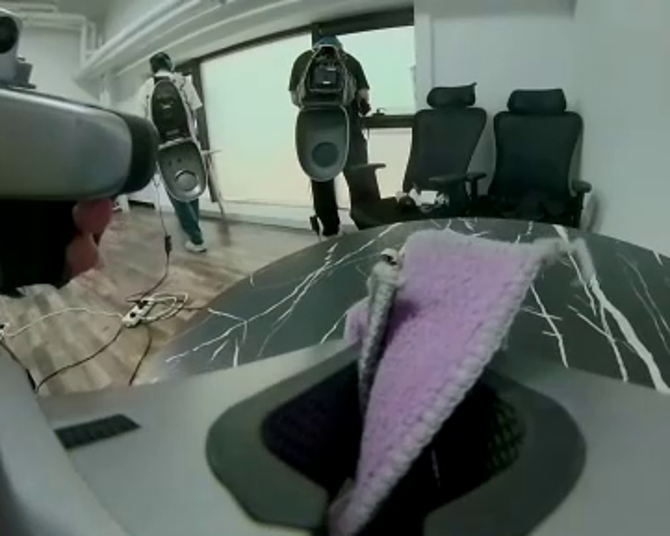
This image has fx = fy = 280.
| the spot at (232, 188) range from camera | 3.1 meters |
| the spot at (405, 23) depth value | 1.5 meters |
| depth of the spot at (498, 182) | 1.4 meters |
| the spot at (173, 253) z-depth | 2.4 meters |
| nearer to lens (the spot at (422, 277) / the spot at (461, 232)) | the spot at (422, 277) |
| true distance the spot at (255, 69) to the spot at (405, 23) | 1.5 meters |
| the spot at (255, 69) camera distance | 2.3 meters |
